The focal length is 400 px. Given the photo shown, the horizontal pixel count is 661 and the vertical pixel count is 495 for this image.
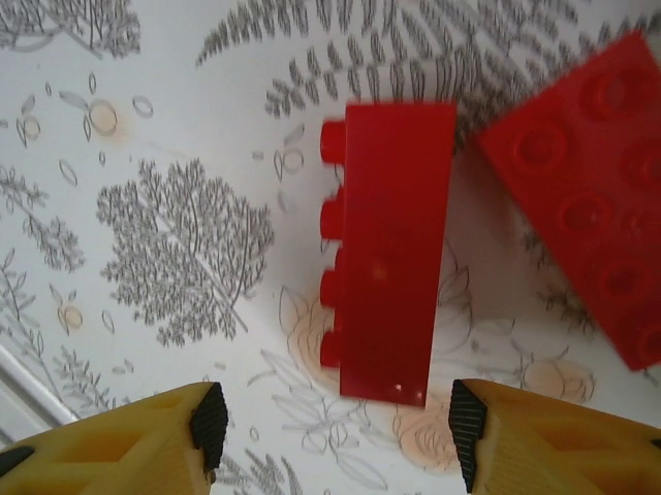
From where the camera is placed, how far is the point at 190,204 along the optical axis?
11.8 centimetres

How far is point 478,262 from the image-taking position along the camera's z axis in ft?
0.347

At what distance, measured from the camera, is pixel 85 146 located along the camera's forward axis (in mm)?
119

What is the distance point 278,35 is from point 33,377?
0.157m

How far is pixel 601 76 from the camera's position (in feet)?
0.233

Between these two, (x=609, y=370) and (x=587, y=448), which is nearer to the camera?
(x=587, y=448)

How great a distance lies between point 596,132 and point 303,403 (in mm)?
110

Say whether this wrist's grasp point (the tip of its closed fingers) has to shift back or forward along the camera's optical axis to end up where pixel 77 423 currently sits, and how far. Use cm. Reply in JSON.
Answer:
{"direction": "back", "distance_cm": 2.3}

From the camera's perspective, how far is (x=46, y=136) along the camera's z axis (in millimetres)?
120

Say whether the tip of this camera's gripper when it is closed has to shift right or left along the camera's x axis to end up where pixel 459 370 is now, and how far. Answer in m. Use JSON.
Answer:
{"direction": "right", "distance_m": 0.035}

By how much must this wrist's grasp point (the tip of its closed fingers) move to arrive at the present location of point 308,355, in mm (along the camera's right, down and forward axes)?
(-9, -2, 32)

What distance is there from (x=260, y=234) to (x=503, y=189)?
6.6 centimetres

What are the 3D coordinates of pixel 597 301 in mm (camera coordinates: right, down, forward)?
(56, 11, 84)

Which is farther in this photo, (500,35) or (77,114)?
(77,114)

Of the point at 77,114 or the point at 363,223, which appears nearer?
the point at 363,223

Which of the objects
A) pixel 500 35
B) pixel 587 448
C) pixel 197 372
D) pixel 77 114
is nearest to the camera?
pixel 587 448

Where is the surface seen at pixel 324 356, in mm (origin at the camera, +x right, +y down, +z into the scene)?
(-2, 25, 93)

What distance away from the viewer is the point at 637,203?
0.248 feet

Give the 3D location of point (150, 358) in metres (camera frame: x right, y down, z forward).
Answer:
(-0.064, 0.039, 0.140)

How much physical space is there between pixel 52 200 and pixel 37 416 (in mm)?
96

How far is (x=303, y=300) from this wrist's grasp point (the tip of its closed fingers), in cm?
3.5

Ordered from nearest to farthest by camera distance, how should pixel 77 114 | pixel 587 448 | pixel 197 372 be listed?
pixel 587 448 < pixel 77 114 < pixel 197 372

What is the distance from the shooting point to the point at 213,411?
0.278 feet

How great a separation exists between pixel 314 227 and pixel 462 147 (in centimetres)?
4.3

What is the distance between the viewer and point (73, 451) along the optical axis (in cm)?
6.3

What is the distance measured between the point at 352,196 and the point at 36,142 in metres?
0.107

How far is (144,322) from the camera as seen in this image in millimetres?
135
